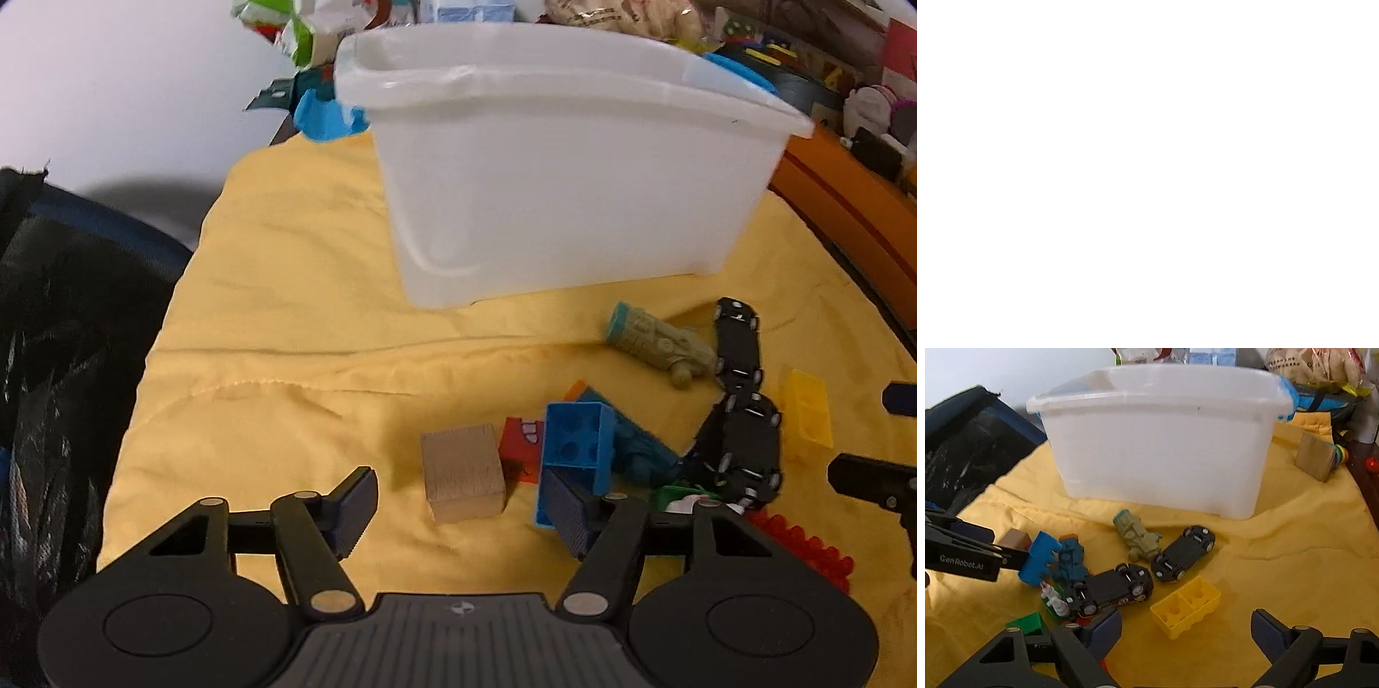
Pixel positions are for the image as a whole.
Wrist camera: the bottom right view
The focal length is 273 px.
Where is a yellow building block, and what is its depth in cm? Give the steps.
Position in the image: (1186, 606)
Endpoints: (1175, 589), (1198, 623)
Apparent size = √((1198 - 1175)² + (623 - 589)²) = 41 px
Real size ≈ 3.1 cm
Distance from the camera = focal length · real size / apparent size = 273 · 3.1 / 41 = 20.6 cm
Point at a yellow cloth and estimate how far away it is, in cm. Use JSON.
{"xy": [1300, 552], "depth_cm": 25.1}
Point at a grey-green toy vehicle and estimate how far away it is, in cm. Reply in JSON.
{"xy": [1138, 536], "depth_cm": 26.0}
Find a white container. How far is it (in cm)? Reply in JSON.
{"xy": [1162, 439], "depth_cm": 24.4}
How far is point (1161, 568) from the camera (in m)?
0.238
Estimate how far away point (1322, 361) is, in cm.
40.4
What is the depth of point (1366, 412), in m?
0.494
